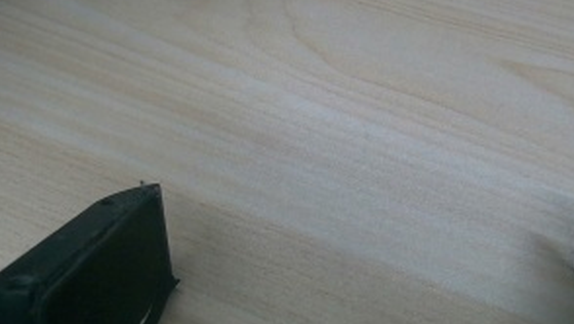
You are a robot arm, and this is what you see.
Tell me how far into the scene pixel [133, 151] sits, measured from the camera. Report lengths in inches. 4.7 in.
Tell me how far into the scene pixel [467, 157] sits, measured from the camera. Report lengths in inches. 4.2 in.
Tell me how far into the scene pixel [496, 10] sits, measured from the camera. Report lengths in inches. 5.1 in.
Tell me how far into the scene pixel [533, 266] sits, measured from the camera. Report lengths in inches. 3.6 in.
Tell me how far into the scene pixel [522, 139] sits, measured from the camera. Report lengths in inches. 4.2 in.
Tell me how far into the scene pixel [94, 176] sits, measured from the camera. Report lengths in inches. 4.6 in.
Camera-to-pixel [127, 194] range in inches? 3.1 in.
